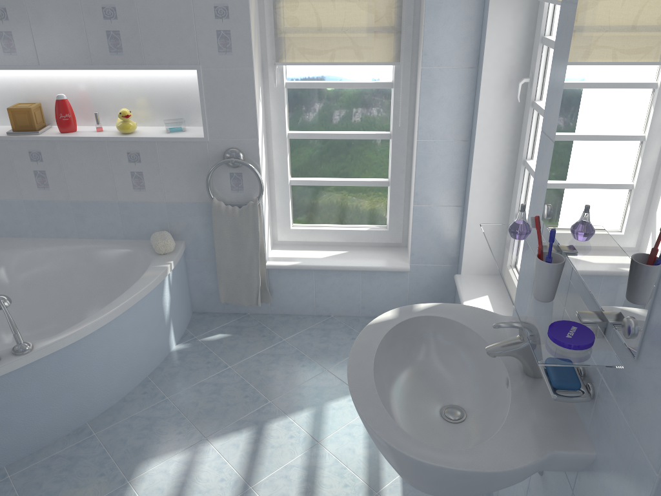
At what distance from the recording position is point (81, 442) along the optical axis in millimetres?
2358

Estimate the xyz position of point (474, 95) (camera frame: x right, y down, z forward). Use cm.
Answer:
(66, -70, 261)

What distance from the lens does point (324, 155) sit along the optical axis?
2990mm

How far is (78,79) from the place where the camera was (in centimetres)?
288

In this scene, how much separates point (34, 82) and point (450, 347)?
2502mm

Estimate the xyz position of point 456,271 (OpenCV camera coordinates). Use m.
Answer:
(0.66, 0.12, 3.02)

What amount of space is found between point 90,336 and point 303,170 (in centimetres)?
133

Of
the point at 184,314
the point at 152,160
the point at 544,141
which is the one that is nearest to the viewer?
the point at 544,141

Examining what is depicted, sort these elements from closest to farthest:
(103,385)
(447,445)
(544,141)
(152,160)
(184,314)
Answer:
1. (447,445)
2. (544,141)
3. (103,385)
4. (152,160)
5. (184,314)

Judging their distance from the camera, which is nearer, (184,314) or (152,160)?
(152,160)

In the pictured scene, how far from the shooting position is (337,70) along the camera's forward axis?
279 centimetres

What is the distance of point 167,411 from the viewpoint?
8.27 feet

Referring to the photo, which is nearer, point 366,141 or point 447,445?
point 447,445

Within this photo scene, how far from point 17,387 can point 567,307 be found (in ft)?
6.54

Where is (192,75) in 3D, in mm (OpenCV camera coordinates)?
(-684, -853, 2840)

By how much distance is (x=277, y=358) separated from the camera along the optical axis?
285 centimetres

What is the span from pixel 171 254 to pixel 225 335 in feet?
1.69

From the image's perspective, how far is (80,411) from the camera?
2.42m

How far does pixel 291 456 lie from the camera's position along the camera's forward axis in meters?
2.28

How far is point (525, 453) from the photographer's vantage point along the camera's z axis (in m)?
1.19

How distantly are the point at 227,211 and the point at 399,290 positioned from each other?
3.30ft

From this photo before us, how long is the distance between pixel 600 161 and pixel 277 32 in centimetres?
192
